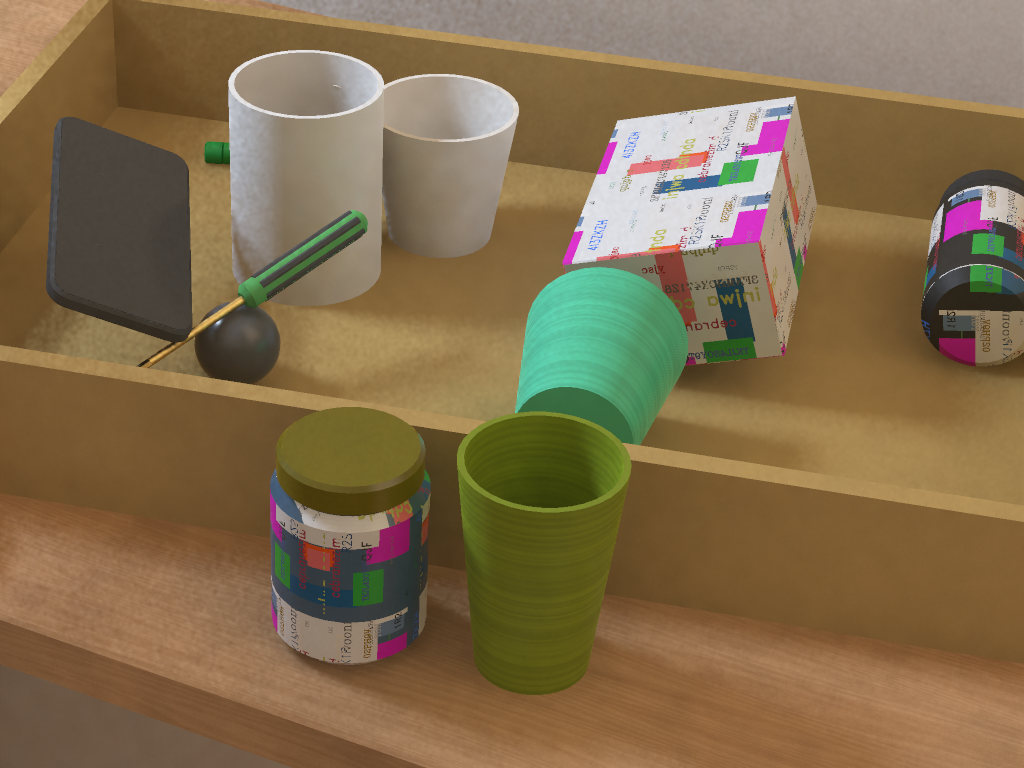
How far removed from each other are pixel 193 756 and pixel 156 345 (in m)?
0.97

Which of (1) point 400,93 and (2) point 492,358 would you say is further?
(1) point 400,93

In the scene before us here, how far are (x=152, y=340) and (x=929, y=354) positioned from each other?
0.41 meters

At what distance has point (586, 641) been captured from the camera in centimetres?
99.0

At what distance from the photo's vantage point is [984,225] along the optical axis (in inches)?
48.31

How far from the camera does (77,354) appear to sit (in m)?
1.20

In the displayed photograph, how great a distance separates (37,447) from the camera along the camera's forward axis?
107.9 cm

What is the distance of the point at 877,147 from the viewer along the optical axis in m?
1.34

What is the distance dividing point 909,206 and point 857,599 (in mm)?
388

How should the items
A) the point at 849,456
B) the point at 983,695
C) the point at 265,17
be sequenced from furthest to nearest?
the point at 265,17 > the point at 849,456 > the point at 983,695

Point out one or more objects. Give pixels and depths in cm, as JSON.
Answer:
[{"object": "cup", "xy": [444, 174], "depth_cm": 125.5}, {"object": "jar", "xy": [349, 535], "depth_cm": 96.1}]

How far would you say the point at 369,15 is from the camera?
1.63 metres

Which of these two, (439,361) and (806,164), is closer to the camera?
(439,361)

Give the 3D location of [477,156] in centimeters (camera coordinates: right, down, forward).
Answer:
(-1.8, -12.2, 125.3)

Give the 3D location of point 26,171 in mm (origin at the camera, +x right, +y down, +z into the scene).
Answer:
(-268, -117, 1296)

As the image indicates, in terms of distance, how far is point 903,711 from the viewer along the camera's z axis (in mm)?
997

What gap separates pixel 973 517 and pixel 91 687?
15.24 inches

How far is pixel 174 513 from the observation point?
108.3 centimetres
